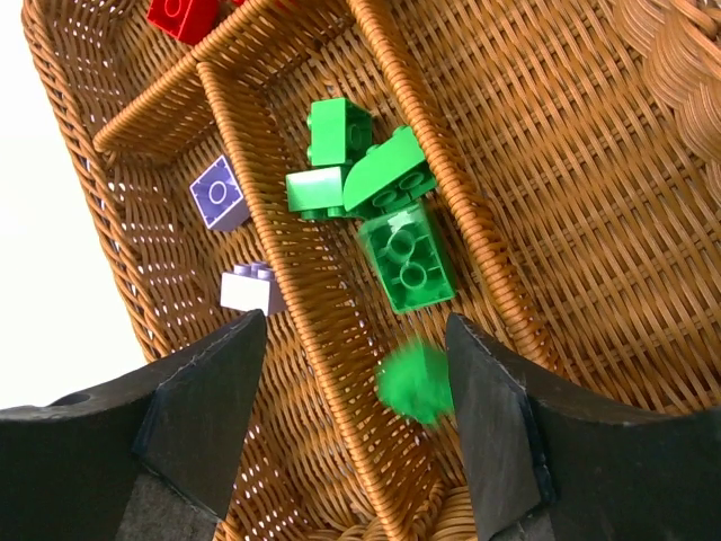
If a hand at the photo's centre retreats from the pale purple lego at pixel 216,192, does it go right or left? right
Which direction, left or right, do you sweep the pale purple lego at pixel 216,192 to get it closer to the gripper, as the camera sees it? right
